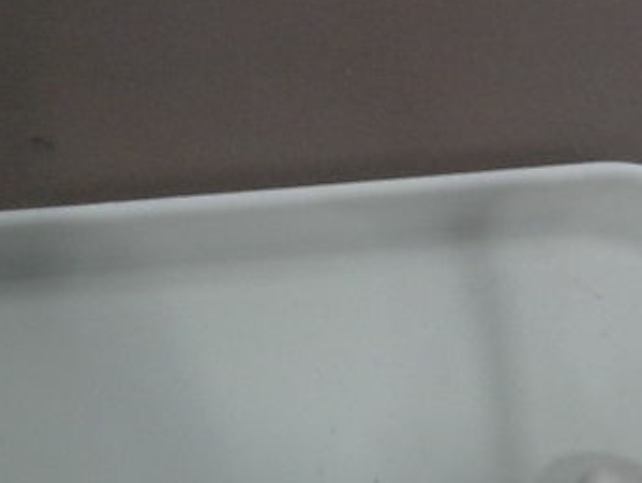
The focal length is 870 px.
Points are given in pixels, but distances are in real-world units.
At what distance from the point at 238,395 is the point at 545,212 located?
6.8 centimetres

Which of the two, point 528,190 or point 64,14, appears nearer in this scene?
point 528,190

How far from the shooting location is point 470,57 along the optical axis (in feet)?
0.568

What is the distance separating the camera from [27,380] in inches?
6.75

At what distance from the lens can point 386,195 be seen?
0.164 meters

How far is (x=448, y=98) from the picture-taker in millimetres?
173

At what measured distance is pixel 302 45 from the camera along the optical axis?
0.177m

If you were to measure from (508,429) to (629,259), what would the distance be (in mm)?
41

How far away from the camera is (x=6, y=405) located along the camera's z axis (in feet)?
0.561

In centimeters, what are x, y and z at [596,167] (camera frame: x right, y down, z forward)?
(5.1, -1.4, 15.9)

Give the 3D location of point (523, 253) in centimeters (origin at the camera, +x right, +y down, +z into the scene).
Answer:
(3.9, 0.2, 16.5)

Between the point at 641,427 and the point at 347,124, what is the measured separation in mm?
82

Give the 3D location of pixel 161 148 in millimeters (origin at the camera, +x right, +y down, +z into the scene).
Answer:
(-31, -18, 177)

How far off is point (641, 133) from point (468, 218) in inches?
1.54

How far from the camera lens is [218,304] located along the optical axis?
170 millimetres

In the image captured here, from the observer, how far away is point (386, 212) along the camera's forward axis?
16.6cm

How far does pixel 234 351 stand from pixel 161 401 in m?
0.017

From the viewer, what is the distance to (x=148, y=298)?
0.562ft
